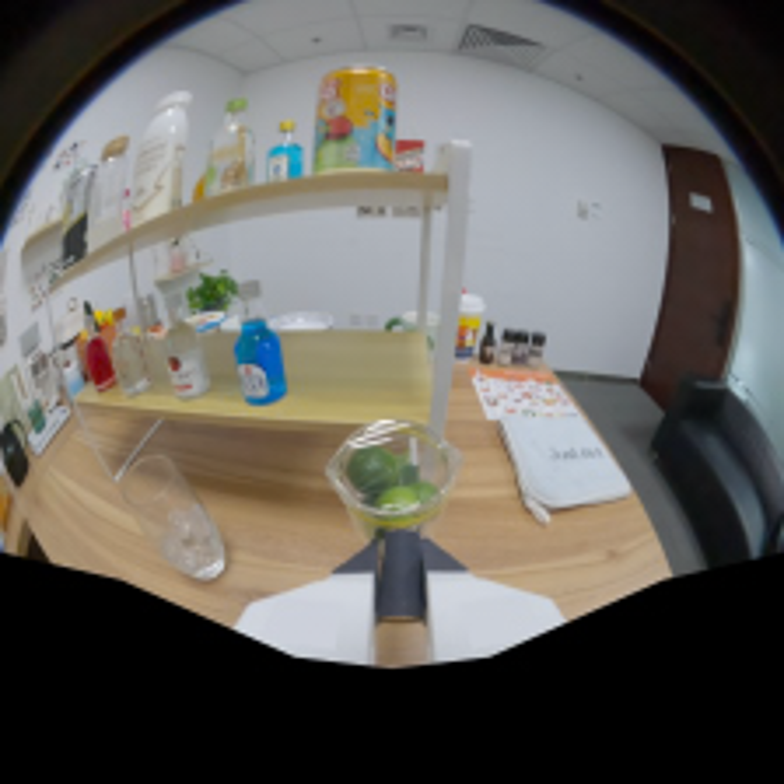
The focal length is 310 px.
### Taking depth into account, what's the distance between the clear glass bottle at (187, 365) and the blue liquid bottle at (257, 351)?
8.0cm

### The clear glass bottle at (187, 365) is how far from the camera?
22.5cm

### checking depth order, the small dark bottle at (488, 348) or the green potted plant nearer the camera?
the small dark bottle

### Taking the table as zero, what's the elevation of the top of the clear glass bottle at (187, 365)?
24.0cm

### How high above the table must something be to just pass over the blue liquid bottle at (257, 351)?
22.9cm

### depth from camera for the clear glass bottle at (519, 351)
65.7cm

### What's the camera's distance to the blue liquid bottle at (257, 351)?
21.4cm

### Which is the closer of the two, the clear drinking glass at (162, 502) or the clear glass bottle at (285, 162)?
the clear drinking glass

